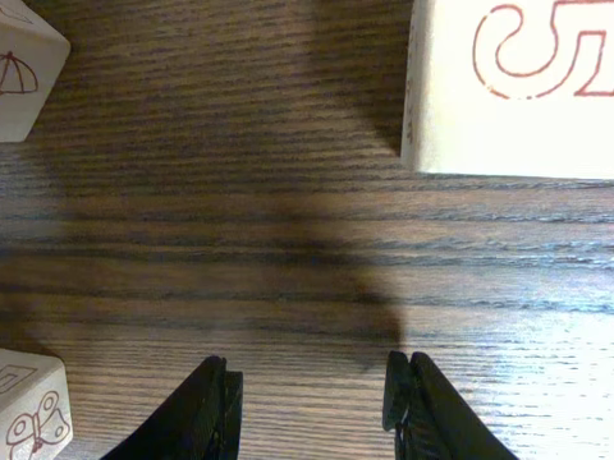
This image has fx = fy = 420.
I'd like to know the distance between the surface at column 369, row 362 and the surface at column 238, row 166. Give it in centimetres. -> approximately 6 cm
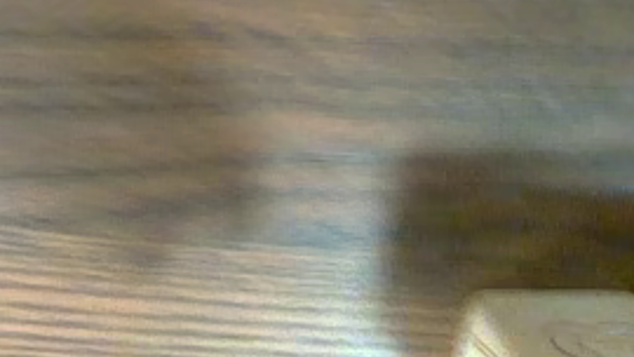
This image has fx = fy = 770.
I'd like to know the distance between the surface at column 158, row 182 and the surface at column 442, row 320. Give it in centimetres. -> approximately 5 cm
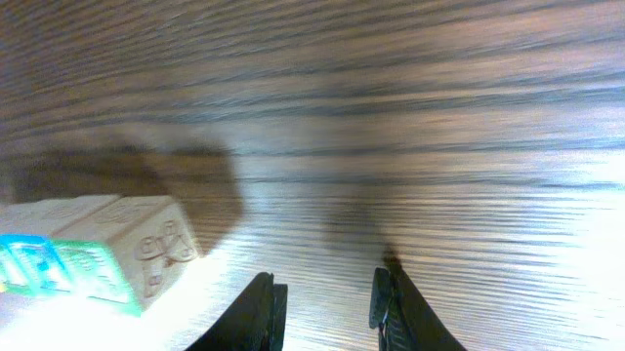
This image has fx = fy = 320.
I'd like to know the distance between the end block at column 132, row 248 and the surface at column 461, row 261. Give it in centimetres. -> approximately 10 cm
